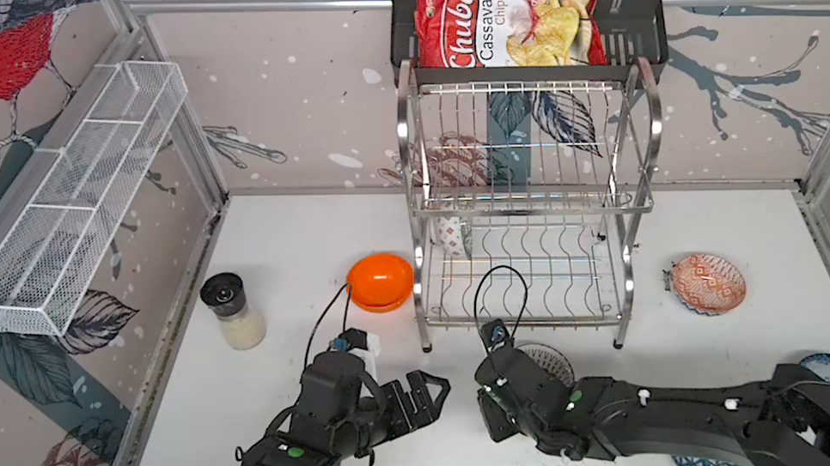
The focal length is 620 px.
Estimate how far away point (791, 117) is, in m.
1.187
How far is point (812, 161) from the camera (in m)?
1.241
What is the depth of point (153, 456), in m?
0.899
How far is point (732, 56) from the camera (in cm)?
108.7
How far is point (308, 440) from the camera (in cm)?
66.4
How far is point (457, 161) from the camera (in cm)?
126.0
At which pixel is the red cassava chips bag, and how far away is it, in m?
(468, 15), 0.905 m
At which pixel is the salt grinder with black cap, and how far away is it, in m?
(225, 297), 0.942 m
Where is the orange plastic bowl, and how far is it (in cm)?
(380, 282), 105.7 cm
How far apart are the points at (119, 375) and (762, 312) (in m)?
1.051
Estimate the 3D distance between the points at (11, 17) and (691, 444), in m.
0.923
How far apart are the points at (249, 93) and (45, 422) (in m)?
0.610
